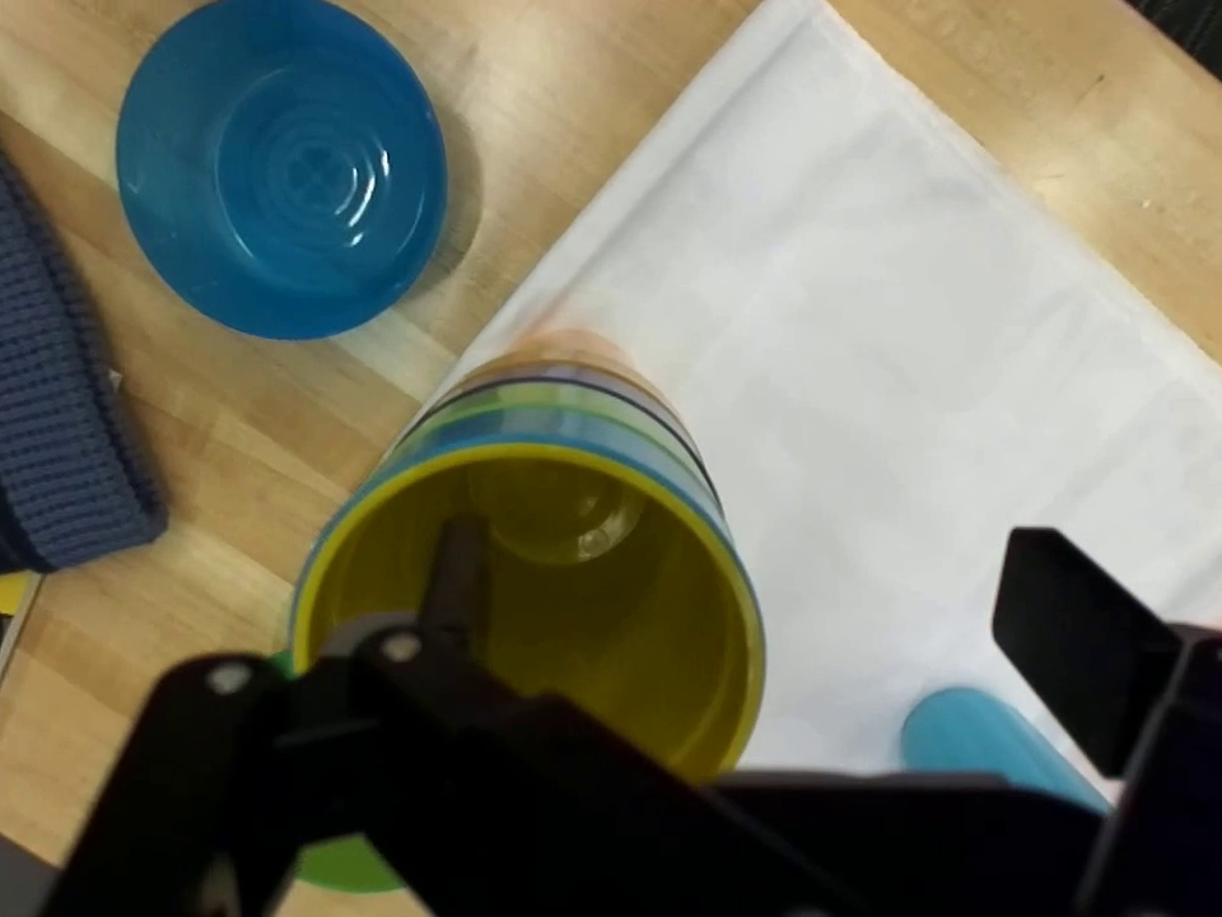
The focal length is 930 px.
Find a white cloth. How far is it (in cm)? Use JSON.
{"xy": [884, 331], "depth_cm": 38.7}
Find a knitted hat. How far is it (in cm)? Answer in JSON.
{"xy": [18, 317], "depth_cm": 37.0}
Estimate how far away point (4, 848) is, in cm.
164.2
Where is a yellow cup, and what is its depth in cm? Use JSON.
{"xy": [592, 650], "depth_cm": 26.0}
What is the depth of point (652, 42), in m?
0.360
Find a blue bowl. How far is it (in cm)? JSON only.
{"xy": [280, 166], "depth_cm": 38.1}
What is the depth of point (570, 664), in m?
0.257
